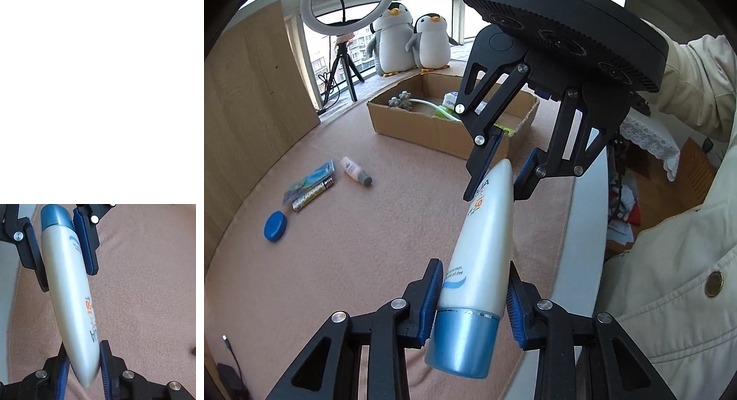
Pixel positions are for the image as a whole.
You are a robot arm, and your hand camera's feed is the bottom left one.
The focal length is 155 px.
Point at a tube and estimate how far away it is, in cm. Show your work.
Pixel: (66, 287)
Edge pixels: (51, 299), (90, 291)
Size in the image = √((90 - 51)² + (299 - 291)²) = 40 px
Real size ≈ 2.4 cm
Depth = focal length · real size / size in the image = 155 · 2.4 / 40 = 9.3 cm
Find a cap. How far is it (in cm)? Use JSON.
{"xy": [55, 216], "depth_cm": 8.7}
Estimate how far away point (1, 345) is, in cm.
15.2
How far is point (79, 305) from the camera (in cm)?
8.9
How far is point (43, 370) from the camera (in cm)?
7.9
